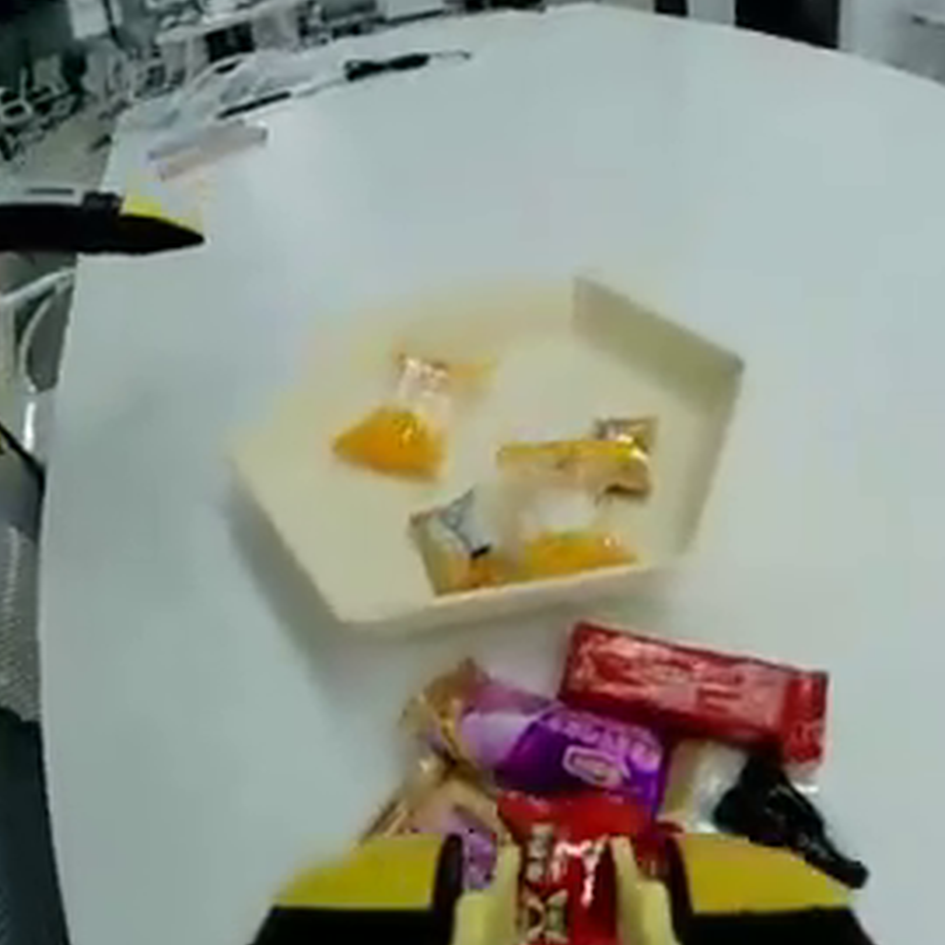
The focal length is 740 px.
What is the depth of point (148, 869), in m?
0.193
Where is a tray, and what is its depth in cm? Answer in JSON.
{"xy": [575, 355], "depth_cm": 36.3}
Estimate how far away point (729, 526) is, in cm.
28.6
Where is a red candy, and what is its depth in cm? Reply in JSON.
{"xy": [687, 691], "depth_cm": 21.8}
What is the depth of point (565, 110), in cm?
73.4
